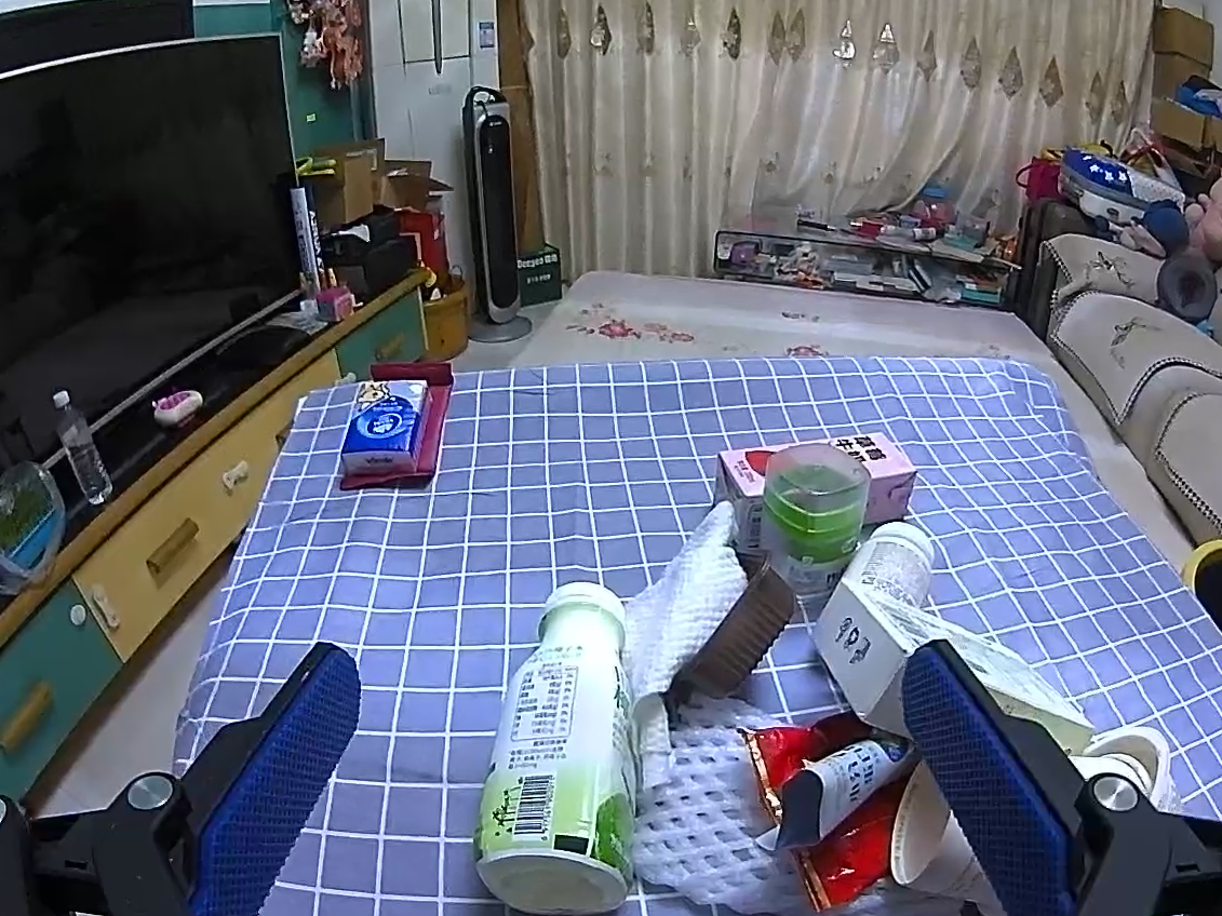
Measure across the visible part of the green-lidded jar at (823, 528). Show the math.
Physical size ≈ 5.4 cm
Edges: (761, 517), (860, 535)
Size in the image = √((860 - 761)² + (535 - 517)²) = 101 px
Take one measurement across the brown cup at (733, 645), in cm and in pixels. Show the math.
Physical size ≈ 5.9 cm
Edges: (705, 694), (776, 574)
Size in the image = √((776 - 705)² + (694 - 574)²) = 139 px
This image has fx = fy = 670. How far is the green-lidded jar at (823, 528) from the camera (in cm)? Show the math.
Depth = focal length × physical size / size in the image = 670 × 5.4 / 101 = 35.8 cm
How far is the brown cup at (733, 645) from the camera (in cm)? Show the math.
Depth = focal length × physical size / size in the image = 670 × 5.9 / 139 = 28.4 cm
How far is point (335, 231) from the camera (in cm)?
184.5
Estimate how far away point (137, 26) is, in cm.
106.2
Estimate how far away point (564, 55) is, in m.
2.472
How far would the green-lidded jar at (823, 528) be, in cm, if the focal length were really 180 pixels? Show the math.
Depth = focal length × physical size / size in the image = 180 × 5.4 / 101 = 9.6 cm
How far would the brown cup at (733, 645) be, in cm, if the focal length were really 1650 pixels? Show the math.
Depth = focal length × physical size / size in the image = 1650 × 5.9 / 139 = 70.0 cm
